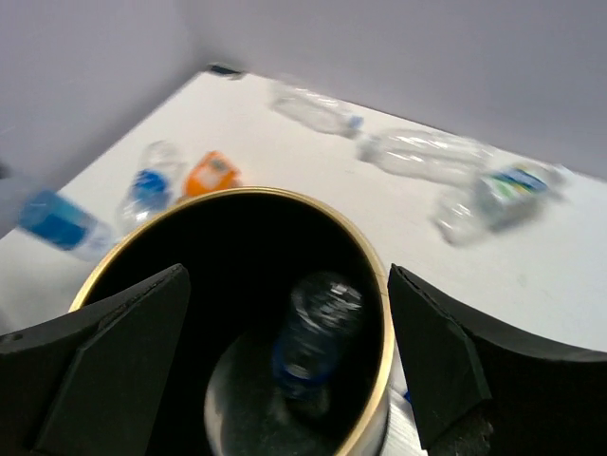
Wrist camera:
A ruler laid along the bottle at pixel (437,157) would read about 8.8 in.
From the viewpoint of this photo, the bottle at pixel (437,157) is 25.6 in away.
